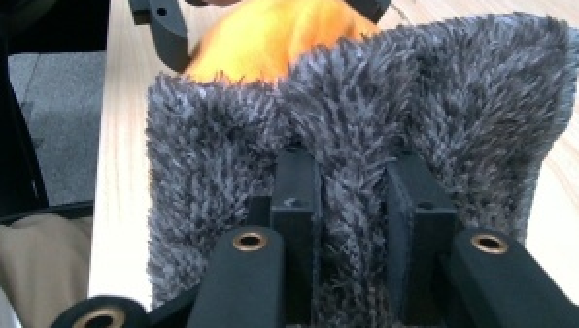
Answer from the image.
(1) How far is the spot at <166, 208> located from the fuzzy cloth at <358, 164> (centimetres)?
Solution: It's about 4.3 cm.
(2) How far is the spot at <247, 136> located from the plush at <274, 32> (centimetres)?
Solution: It's about 4.5 cm.
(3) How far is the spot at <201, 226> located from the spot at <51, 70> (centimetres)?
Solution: It's about 169.4 cm.
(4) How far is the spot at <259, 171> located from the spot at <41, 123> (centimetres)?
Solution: It's about 146.3 cm.
